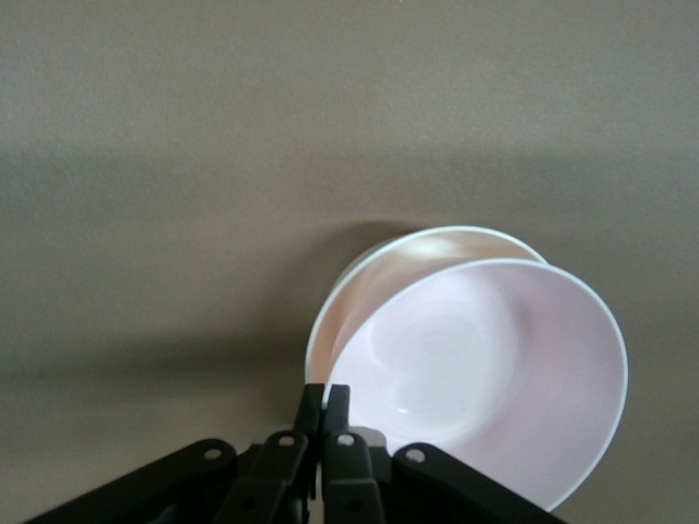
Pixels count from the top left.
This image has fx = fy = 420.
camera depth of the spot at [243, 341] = 20.5 cm
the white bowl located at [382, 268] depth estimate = 19.2 cm
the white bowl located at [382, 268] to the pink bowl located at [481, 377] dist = 7.6 cm
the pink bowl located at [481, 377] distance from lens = 21.0 cm
